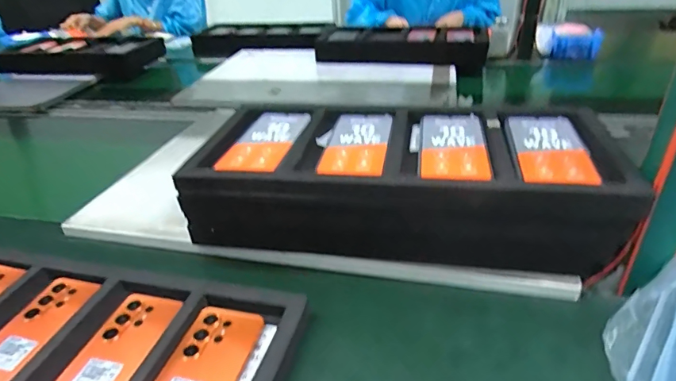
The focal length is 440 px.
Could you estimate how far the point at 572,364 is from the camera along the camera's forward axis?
418 millimetres

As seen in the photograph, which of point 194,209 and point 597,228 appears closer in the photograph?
point 597,228

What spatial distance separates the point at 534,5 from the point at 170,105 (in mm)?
997

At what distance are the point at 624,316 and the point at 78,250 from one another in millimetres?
677

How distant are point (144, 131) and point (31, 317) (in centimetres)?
70.6

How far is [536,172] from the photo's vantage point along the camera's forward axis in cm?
45.9

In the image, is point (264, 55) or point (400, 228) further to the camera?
point (264, 55)

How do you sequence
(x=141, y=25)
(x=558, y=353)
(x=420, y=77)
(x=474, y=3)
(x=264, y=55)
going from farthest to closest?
(x=141, y=25) → (x=474, y=3) → (x=264, y=55) → (x=420, y=77) → (x=558, y=353)

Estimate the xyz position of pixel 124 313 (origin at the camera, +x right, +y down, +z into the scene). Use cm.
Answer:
(-24.0, 13.8, 49.4)

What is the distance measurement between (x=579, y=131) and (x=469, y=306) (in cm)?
24.9

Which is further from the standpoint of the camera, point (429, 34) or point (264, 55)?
point (264, 55)

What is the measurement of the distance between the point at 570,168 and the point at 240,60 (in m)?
1.164

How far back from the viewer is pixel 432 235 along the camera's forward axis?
49.7 cm

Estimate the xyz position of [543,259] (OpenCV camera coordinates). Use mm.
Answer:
(225, 76, 482)

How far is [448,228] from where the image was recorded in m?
0.485

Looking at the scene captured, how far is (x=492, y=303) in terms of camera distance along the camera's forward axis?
48.9 centimetres

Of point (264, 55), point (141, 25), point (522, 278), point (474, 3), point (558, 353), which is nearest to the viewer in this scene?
point (558, 353)

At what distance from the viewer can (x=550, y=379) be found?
40.7cm

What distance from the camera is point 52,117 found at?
3.617 ft

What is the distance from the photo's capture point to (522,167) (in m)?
0.469

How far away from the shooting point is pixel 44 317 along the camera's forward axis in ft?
1.665

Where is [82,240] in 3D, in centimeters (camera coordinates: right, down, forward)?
(-37.2, 7.2, 64.1)

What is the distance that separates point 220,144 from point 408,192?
0.817 feet
